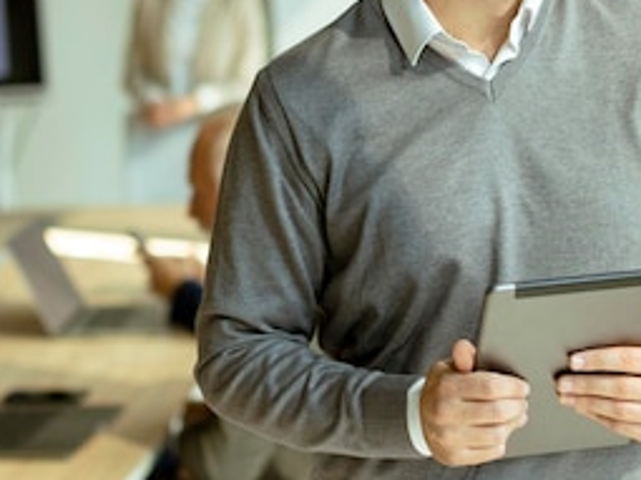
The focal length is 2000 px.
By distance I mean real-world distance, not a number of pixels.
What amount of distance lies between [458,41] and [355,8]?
138mm

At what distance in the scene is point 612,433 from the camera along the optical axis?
1.98 meters

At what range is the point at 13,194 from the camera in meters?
8.92

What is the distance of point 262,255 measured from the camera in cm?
204

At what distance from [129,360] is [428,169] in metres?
2.30

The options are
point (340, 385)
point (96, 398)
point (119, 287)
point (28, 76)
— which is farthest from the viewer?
point (28, 76)

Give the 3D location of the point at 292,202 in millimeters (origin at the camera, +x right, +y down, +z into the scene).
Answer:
(-28, -38, 2028)

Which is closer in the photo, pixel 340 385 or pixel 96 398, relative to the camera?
pixel 340 385

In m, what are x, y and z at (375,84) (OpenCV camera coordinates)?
(0.06, -0.16, 2.03)

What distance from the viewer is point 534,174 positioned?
2.00 m

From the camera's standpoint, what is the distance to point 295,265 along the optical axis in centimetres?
204

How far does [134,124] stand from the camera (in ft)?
23.5

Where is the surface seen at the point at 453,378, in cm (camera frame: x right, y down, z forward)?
(12, 13, 185)

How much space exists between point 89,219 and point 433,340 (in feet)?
13.3

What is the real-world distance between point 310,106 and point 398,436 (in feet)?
1.15

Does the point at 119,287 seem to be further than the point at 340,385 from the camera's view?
Yes

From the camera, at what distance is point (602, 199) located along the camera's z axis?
1.99 m

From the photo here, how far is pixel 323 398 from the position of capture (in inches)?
76.9

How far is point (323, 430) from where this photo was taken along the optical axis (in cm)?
196

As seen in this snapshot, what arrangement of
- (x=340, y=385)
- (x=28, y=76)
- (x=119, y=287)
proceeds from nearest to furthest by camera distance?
(x=340, y=385)
(x=119, y=287)
(x=28, y=76)

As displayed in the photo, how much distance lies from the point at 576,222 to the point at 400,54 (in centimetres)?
25

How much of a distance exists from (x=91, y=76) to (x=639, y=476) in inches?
276

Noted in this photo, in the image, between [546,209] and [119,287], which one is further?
[119,287]
